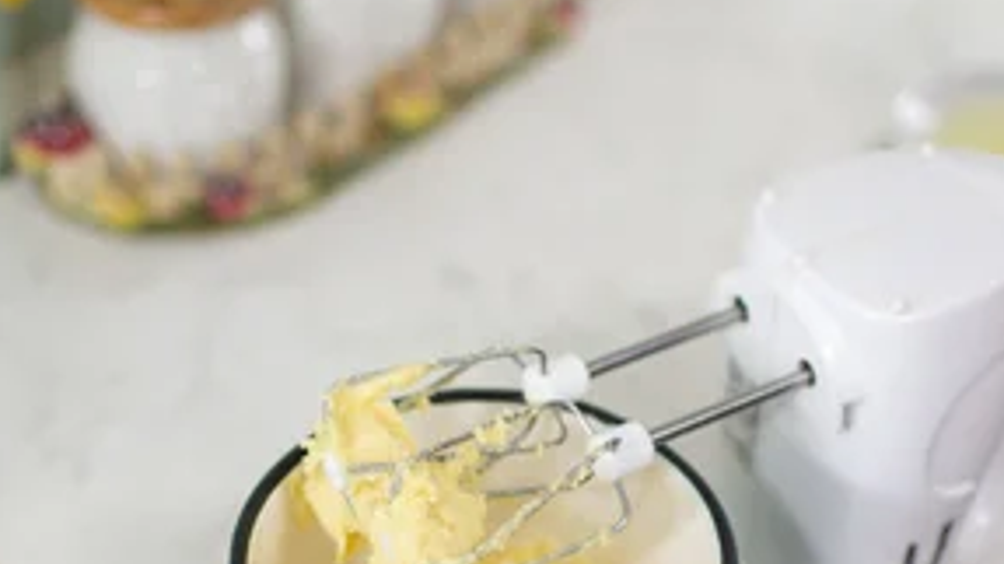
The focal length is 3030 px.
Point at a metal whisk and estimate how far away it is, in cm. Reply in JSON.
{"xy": [543, 439], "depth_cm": 88.8}
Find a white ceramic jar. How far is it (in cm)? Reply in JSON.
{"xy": [180, 43], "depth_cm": 105.6}
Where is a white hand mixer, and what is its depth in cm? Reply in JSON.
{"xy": [844, 387], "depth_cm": 86.6}
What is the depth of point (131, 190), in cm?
110.5
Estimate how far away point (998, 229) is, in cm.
87.0
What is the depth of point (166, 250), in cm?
110.2
